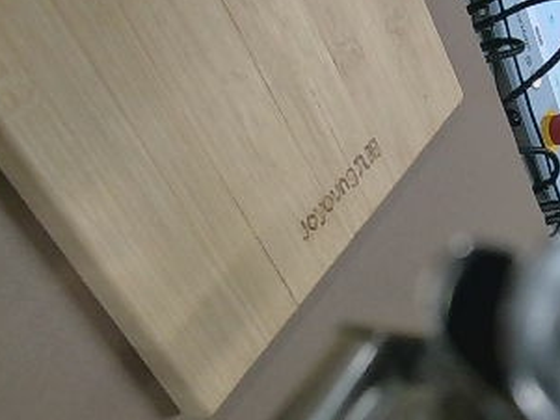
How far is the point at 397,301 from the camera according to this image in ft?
1.487

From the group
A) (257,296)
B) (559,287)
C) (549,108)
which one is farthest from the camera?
(549,108)

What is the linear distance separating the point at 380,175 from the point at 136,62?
0.145 m

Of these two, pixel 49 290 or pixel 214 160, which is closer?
pixel 49 290

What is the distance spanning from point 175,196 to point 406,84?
160 mm

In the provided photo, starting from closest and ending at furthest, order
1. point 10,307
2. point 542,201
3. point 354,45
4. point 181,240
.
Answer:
point 10,307 → point 181,240 → point 354,45 → point 542,201

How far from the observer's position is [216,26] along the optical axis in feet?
1.140

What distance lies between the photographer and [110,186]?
1.023 ft

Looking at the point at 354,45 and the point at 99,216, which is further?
the point at 354,45

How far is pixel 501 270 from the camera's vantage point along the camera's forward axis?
199 millimetres

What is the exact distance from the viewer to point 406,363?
0.652 ft

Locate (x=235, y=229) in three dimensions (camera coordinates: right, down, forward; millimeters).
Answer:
(-18, 8, 351)

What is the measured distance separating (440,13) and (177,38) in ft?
0.672

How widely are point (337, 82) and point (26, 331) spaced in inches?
6.96

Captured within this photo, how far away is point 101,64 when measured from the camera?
12.20 inches

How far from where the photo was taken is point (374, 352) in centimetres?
20.9

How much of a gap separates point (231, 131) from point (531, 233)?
0.282 meters

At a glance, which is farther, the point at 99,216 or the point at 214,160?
the point at 214,160

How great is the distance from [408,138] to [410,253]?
0.066 metres

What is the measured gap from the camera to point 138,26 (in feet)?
1.055

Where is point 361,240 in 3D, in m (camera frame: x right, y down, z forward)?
(0.041, 0.016, 0.433)

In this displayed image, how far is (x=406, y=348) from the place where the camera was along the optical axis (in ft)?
0.689

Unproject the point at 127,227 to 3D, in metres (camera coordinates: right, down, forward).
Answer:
(-0.054, 0.006, 0.316)
